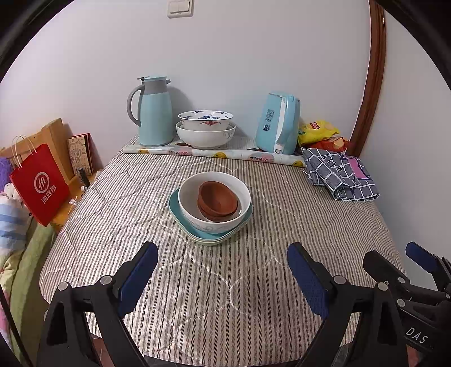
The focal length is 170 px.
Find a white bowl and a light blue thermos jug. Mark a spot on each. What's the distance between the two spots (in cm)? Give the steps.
White bowl: at (188, 191), depth ≈ 30.5 cm
Light blue thermos jug: at (157, 128), depth ≈ 51.4 cm
Difference in the image plane ≈ 26.8 cm
Depth difference = 51.4 - 30.5 = 20.9 cm
Total distance = √(difference in the image plane² + depth difference²) = √(26.8² + 20.9²) = 34.0 cm
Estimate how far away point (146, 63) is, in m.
0.46
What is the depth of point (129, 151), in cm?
50.8
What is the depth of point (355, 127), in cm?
58.7
